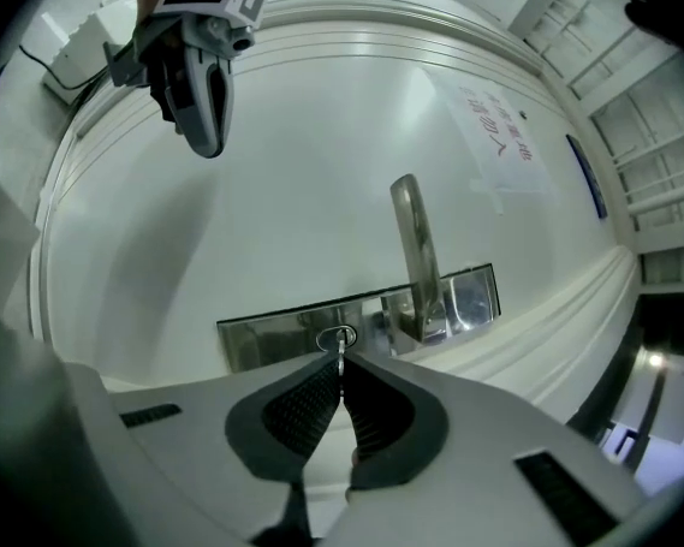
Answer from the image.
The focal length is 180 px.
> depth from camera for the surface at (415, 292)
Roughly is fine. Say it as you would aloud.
fourteen centimetres
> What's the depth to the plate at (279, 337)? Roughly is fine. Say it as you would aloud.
eighteen centimetres
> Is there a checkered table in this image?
no
